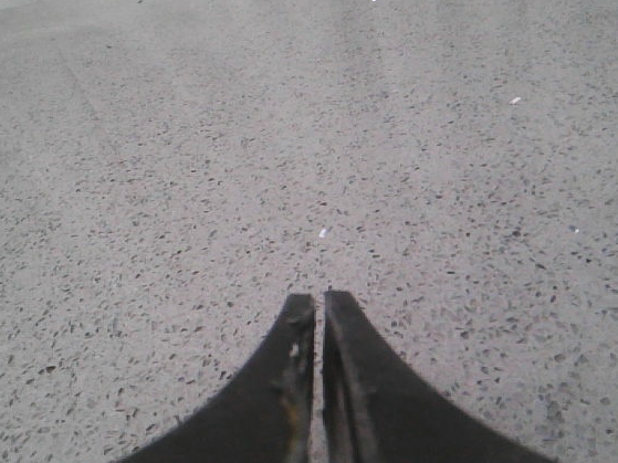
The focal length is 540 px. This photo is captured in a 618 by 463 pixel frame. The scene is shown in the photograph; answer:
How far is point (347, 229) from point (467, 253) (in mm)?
46

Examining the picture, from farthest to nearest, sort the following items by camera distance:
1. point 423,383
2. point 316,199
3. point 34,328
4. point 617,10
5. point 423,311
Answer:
point 617,10
point 316,199
point 34,328
point 423,311
point 423,383

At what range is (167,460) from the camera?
57 mm

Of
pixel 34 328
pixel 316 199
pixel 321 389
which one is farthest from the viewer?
pixel 316 199

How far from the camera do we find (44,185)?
28.7cm

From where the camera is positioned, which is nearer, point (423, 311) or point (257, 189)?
point (423, 311)

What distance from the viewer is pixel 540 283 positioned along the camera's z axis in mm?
170

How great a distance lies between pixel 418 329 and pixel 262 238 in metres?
0.076

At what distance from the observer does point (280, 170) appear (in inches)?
9.92

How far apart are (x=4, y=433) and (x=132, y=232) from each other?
0.301 ft

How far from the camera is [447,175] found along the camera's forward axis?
0.223 metres

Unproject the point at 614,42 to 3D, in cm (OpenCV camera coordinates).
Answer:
(16.0, -9.9, 28.3)

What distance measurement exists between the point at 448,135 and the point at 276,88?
12.3cm

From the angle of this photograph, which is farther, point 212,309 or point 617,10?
point 617,10

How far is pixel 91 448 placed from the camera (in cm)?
15.9

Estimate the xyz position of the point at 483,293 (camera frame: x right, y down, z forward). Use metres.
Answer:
(0.055, 0.019, 0.172)

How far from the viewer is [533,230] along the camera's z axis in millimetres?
188

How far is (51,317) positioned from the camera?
0.204 m

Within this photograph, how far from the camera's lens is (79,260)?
228 millimetres

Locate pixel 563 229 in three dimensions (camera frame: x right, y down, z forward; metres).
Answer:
(0.086, -0.001, 0.186)

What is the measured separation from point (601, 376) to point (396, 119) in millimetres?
157

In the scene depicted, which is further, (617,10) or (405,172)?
(617,10)

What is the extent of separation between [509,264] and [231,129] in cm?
17.1
